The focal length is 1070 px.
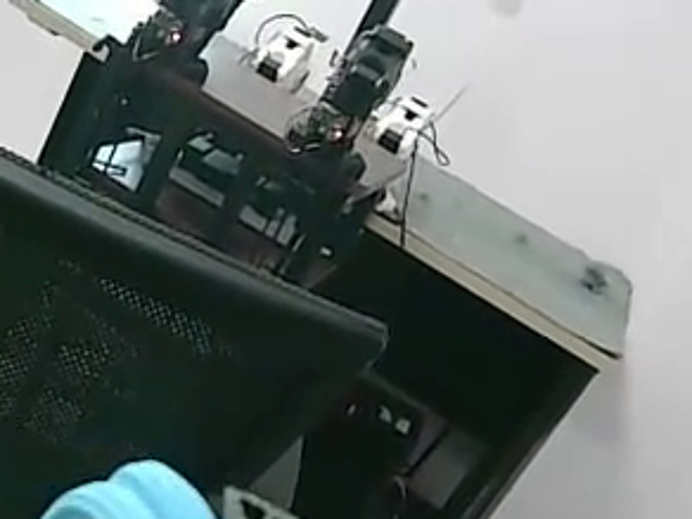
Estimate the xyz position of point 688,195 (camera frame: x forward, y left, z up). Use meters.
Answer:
(2.088, -0.642, 0.118)

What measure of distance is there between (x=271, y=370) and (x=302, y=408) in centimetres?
3.0

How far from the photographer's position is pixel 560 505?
2109 millimetres

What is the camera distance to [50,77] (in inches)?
91.25

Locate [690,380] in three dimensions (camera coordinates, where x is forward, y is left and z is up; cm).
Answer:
(200.3, -62.7, -22.2)

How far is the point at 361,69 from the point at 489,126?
74.5 centimetres

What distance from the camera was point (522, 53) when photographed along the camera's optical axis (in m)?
2.081

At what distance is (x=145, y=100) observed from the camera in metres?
1.439

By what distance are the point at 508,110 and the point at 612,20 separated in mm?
241

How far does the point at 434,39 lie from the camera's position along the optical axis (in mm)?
2101

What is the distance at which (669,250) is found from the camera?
83.40 inches

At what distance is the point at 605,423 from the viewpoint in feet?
6.942

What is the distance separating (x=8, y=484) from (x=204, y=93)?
887 mm

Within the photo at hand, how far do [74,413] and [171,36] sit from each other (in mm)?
898

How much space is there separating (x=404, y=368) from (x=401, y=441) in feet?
0.434

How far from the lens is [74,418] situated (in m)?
0.606

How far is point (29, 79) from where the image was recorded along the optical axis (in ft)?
7.641

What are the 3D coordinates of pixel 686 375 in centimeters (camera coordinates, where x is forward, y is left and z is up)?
(202.3, -62.5, -21.6)

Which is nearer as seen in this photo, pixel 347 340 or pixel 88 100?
pixel 347 340
